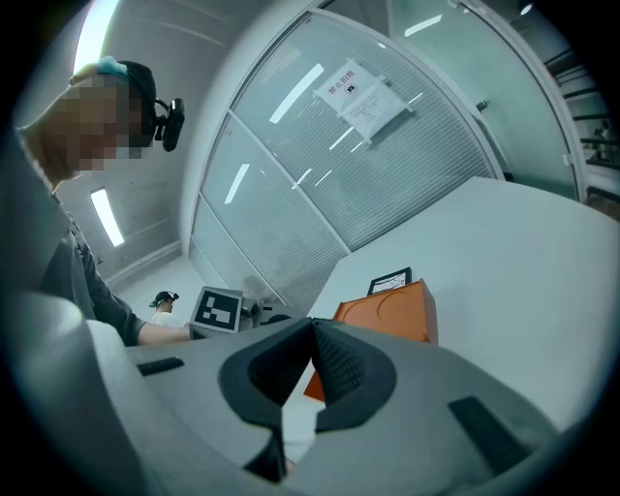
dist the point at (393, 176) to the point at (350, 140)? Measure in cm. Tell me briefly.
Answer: 32.6 cm
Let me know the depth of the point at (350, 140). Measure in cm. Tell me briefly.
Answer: Somewhere near 73.4 cm.
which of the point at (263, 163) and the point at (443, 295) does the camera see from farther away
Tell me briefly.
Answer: The point at (263, 163) is further away.
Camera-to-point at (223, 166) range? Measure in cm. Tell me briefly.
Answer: I'd say 122.8 cm.
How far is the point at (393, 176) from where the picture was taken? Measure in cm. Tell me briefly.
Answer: Roughly 72.2 cm from the viewpoint.
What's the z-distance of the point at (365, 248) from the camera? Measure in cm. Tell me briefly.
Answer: Approximately 87.1 cm.
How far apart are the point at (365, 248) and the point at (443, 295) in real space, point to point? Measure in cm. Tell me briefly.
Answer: Somewhere around 62.3 cm.
